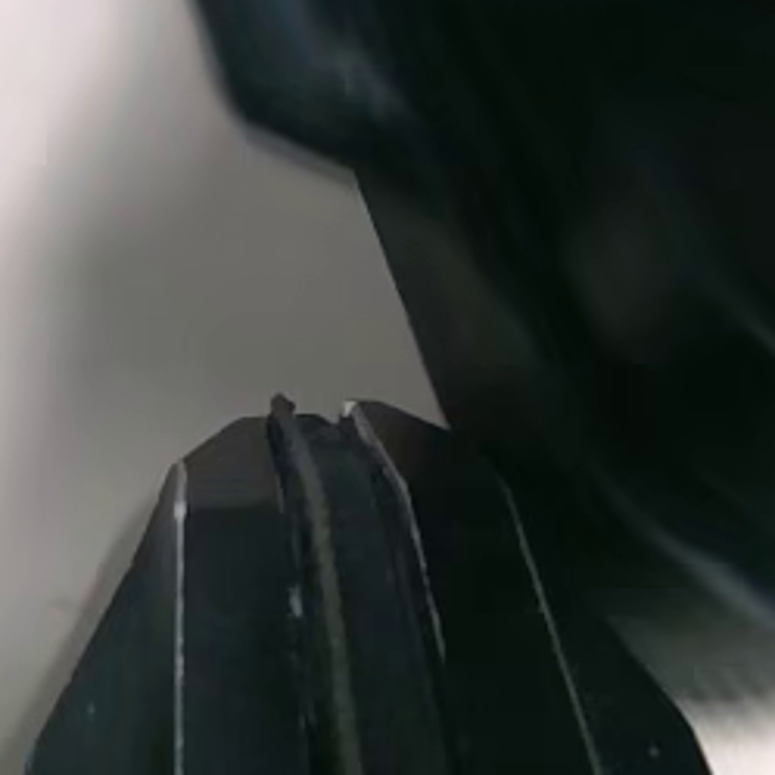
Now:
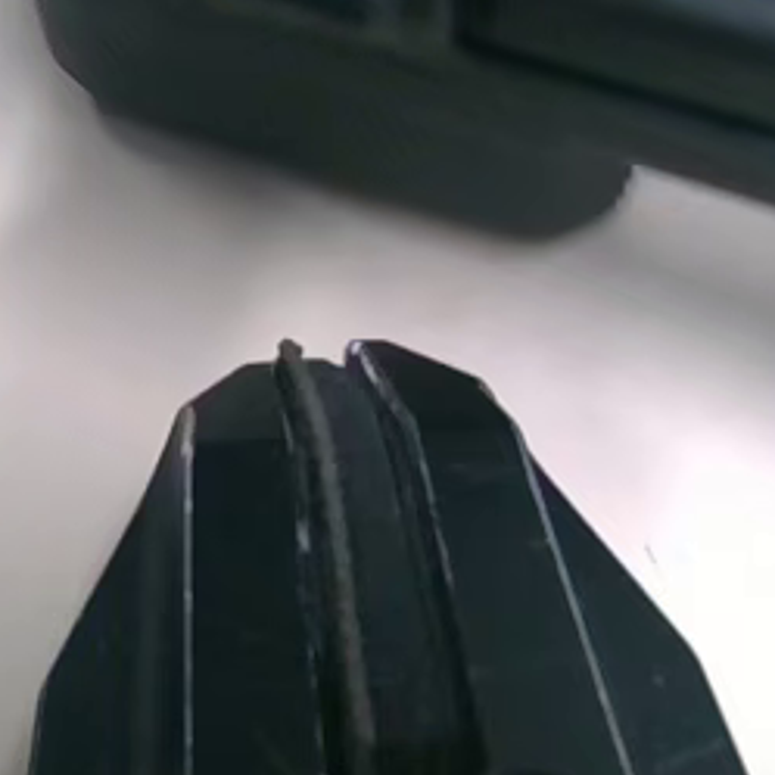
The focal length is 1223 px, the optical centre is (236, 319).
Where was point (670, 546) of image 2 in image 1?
hidden
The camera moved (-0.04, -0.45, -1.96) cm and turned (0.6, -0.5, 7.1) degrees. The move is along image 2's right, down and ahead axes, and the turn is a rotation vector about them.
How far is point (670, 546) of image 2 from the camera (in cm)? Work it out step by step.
Match in image 1: hidden, so can't triangulate
Estimated depth ~ 11.3 cm
